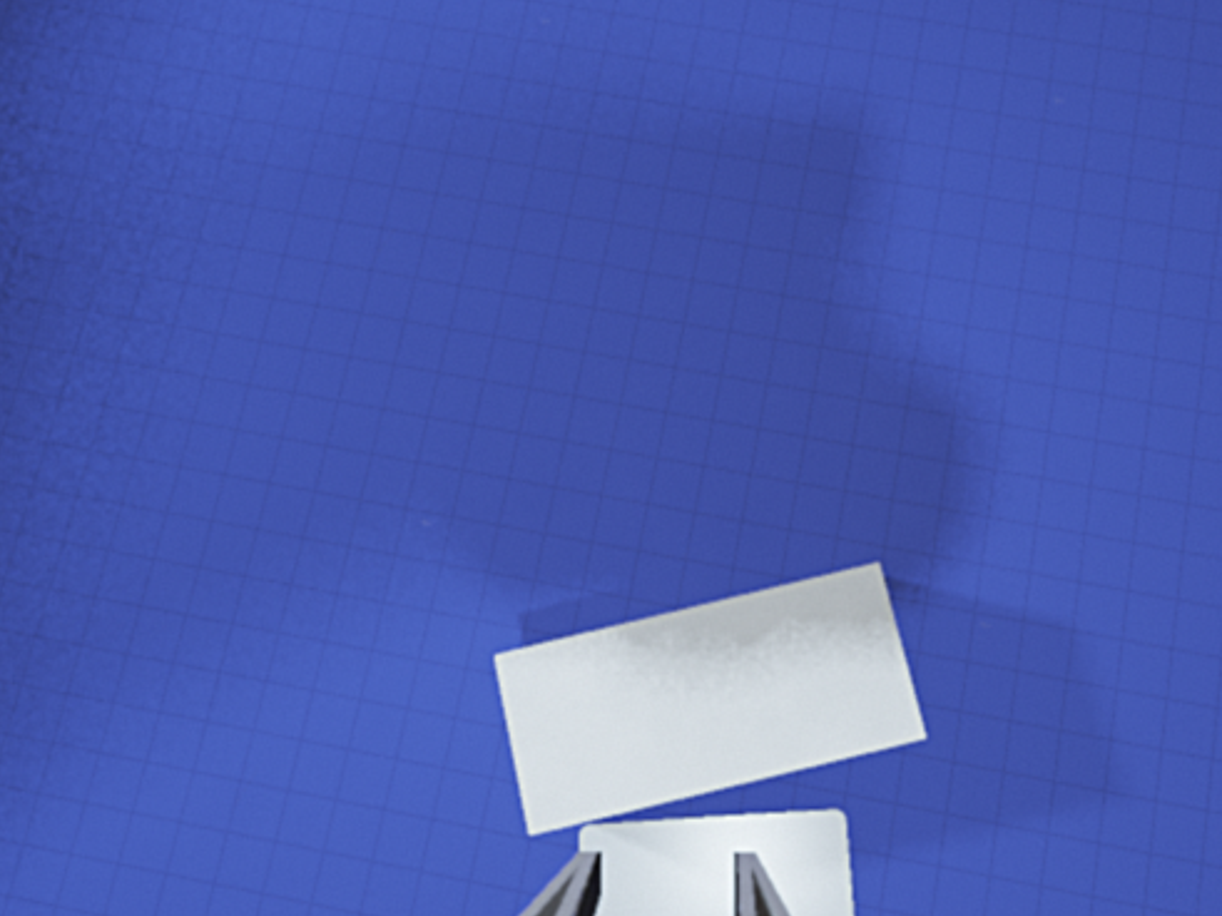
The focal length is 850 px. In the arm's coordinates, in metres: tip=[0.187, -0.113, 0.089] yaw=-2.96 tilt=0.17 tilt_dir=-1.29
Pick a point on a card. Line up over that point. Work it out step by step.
Card: pixel (690, 902)
Going straight down, the gripper lands at: (698, 768)
Offset right in the picture ≈ -0.005 m
Offset up in the picture ≈ -0.047 m
Picture right, in the arm's axes = (cos(yaw), sin(yaw)) = (cos(-2.96), sin(-2.96)) = (-0.984, -0.181)
Picture up, in the arm's axes = (-sin(yaw), cos(yaw)) = (0.181, -0.984)
Move = offset right × picture right + offset up × picture up = -0.005 × (-0.984, -0.181) + (-0.047) × (0.181, -0.984) = (-0.004, 0.047) m
Goal = tip + move = (0.187, -0.113) + (-0.004, 0.047) = (0.183, -0.066) m
Distance to move = √((-0.004)² + 0.047²) = 0.047 m
Already lined up (within 0.02 m)? 0.047 ≥ 0.02, so no
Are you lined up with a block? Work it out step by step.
Block: pixel (708, 698)
Going straight down, the gripper lands at: (698, 768)
Offset right in the picture ≈ 0.003 m
Offset up in the picture ≈ 0.020 m
Picture right, in the arm's axes = (cos(yaw), sin(yaw)) = (cos(-2.96), sin(-2.96)) = (-0.984, -0.181)
Picture up, in the arm's axes = (-sin(yaw), cos(yaw)) = (0.181, -0.984)
Move = offset right × picture right + offset up × picture up = 0.003 × (-0.984, -0.181) + 0.020 × (0.181, -0.984) = (0.001, -0.020) m
Goal = tip + move = (0.187, -0.113) + (0.001, -0.020) = (0.188, -0.133) m
Distance to move = √(0.001² + (-0.020)²) = 0.02002 m
Lined up (within 0.02 m)? 0.02002 ≥ 0.02, so no
